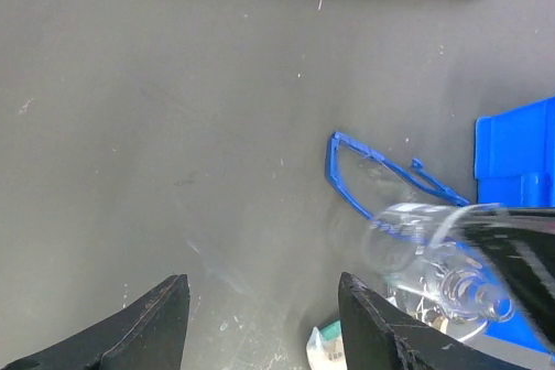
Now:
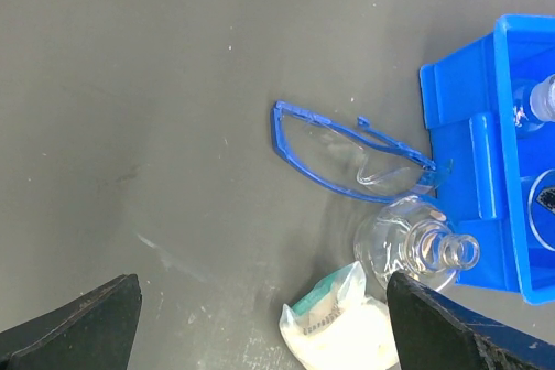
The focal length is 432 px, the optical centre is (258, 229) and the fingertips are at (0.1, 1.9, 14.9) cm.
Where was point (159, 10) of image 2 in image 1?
[239, 31]
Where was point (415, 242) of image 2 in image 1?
[451, 286]
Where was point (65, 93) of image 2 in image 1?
[142, 96]
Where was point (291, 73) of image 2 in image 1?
[352, 107]
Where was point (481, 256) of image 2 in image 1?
[516, 311]
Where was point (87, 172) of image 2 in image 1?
[150, 172]
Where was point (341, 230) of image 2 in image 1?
[379, 263]
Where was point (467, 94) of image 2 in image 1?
[522, 151]
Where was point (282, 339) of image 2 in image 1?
[306, 361]
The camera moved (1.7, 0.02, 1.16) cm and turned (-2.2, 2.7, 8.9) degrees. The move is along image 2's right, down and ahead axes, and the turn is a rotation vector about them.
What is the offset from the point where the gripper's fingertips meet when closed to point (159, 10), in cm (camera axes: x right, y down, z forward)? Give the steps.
In image 1: (239, 31)
Lens distortion: small
Without the rotation = (239, 31) rotated by (2.2, -2.7, -8.9) degrees = (186, 17)
Shift in x = 186 − 159 = 27 px
Pixels from centre = 186 − 258 = -72 px
Depth = (focal length × move right − pixels from centre × move ahead) / shift = (432 × 1.7 − (-72) × 1.16) / 27 = (734.4 − (-83.52)) / 27 = 817.92 / 27 = 30.3 cm
Right of the camera ≈ -7.1 cm
Down from the camera ≈ -15.6 cm
From the fingertips = (right, down, depth) − fingertips = (-7.1, -15.6, 30.3) − (0.1, 1.9, 14.9) = (-7.2, -17.5, 15.4) cm
Would the fingertips close on that exact spot? no
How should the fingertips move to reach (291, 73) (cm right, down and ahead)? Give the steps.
In image 1: (352, 107)
Lens distortion: small
Without the rotation = (352, 107) rotated by (2.2, -2.7, -8.9) degrees = (311, 78)
Shift in x = 311 − 291 = 20 px
Pixels from centre = 311 − 258 = 53 px
Depth = (focal length × move right − pixels from centre × move ahead) / shift = (432 × 1.7 − 53 × 1.16) / 20 = (734.4 − 61.48) / 20 = 672.92 / 20 = 33.6 cm
Right of the camera ≈ 2.5 cm
Down from the camera ≈ -12.3 cm
From the fingertips = (right, down, depth) − fingertips = (2.5, -12.3, 33.6) − (0.1, 1.9, 14.9) = (2.4, -14.2, 18.7) cm
Would the fingertips close on that exact spot? no
